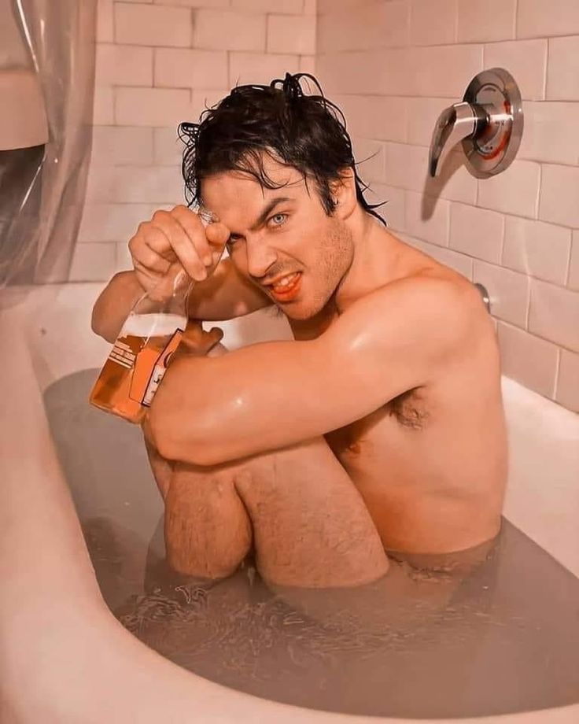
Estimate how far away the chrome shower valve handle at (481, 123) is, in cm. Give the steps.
Edges: (484, 70), (484, 178)
Real span: about 16.4 cm
Apparent span = 178 - 70 = 108 px
Focal length: about 920 px
Distance = focal length * real span / apparent span = 920 * 16.4 / 108 = 139.7 cm
